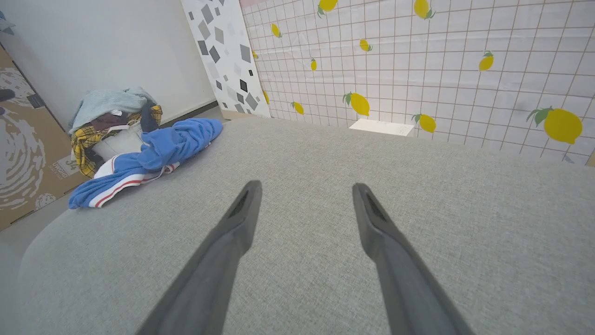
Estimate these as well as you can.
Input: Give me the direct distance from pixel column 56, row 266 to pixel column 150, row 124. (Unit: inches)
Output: 47.8
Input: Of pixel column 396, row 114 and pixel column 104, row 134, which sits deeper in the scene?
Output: pixel column 104, row 134
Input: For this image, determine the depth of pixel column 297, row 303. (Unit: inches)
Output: 6.9
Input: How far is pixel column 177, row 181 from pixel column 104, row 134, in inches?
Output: 46.2
